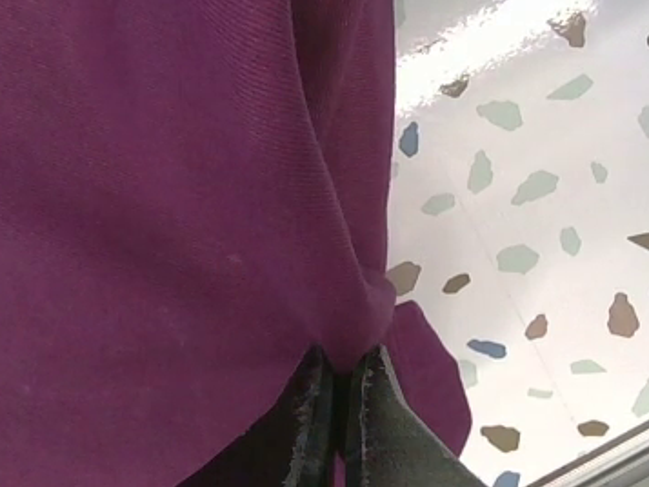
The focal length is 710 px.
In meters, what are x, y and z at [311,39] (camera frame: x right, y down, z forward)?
(-0.003, -0.046, 0.159)

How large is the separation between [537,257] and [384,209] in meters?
0.077

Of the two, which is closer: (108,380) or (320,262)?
(320,262)

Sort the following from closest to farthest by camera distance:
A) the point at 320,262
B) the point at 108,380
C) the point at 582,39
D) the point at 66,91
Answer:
the point at 320,262 < the point at 66,91 < the point at 108,380 < the point at 582,39

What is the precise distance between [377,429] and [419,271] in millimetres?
149

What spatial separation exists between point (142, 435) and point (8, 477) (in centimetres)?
3.7

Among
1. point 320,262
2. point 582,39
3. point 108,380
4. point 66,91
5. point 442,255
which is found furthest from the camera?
point 442,255

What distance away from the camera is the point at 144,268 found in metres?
0.177

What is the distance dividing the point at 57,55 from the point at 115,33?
0.018m

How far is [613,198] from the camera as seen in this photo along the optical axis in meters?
0.238

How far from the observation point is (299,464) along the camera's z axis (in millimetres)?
86

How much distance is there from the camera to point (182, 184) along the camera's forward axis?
0.526 feet

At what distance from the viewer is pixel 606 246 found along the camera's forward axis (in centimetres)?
24.6

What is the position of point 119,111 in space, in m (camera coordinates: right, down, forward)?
(-0.045, -0.029, 0.160)

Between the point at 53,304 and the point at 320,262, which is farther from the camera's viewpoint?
the point at 53,304

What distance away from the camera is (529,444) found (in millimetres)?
280

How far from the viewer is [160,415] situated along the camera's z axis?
191 millimetres

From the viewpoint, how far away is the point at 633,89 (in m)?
0.223

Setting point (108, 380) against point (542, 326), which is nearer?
point (108, 380)

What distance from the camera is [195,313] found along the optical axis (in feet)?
0.590

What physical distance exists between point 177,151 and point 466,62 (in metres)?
0.102

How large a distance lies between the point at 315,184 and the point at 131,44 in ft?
0.166

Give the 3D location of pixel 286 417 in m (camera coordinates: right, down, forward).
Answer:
(-0.005, 0.025, 0.103)
